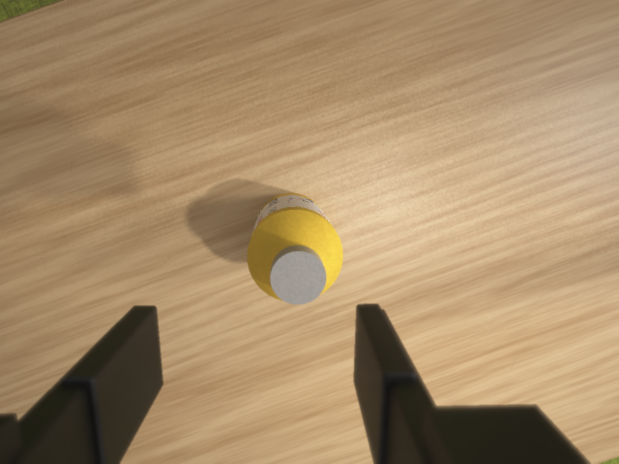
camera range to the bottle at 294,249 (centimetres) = 20
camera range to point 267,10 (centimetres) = 29
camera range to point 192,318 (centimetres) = 34
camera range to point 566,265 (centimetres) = 36
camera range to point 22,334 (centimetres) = 33
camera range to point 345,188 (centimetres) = 33
